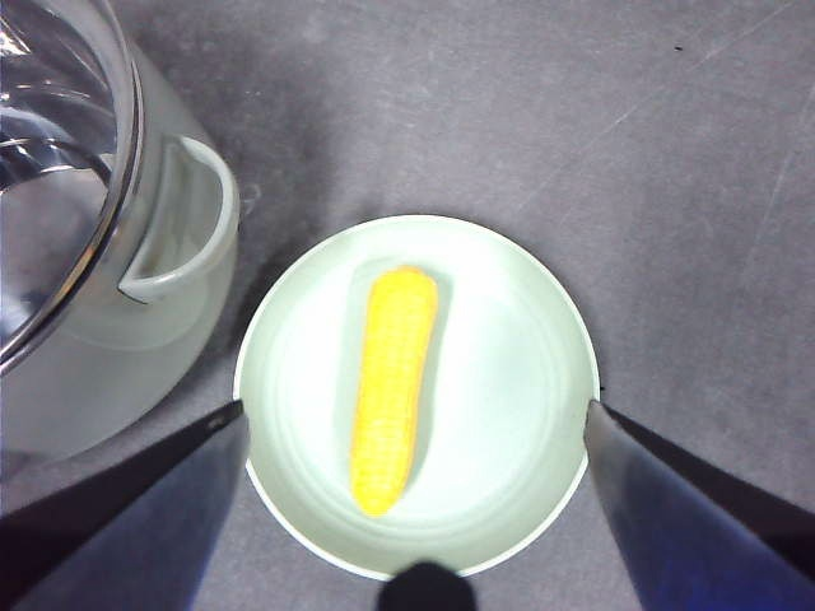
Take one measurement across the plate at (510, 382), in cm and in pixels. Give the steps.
Real size ≈ 19.2 cm
Endpoints: (406, 217), (427, 557)
Size in the image = √((427 − 406)² + (557 − 217)²) = 341 px
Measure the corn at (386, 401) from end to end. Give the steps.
Real size ≈ 13.4 cm
Endpoints: (368, 514), (408, 268)
Size in the image = √((408 − 368)² + (514 − 268)²) = 249 px
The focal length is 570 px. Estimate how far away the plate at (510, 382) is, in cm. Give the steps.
Distance = focal length × real size ÷ size in the image = 570 × 19.2 ÷ 341 = 32.1 cm
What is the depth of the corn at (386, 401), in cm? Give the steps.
Distance = focal length × real size ÷ size in the image = 570 × 13.4 ÷ 249 = 30.7 cm
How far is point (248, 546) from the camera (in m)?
0.322
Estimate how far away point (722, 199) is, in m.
0.369
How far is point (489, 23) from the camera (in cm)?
41.3
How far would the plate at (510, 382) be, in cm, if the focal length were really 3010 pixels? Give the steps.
Distance = focal length × real size ÷ size in the image = 3010 × 19.2 ÷ 341 = 169.5 cm
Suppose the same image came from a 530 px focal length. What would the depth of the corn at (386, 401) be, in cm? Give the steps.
Distance = focal length × real size ÷ size in the image = 530 × 13.4 ÷ 249 = 28.5 cm
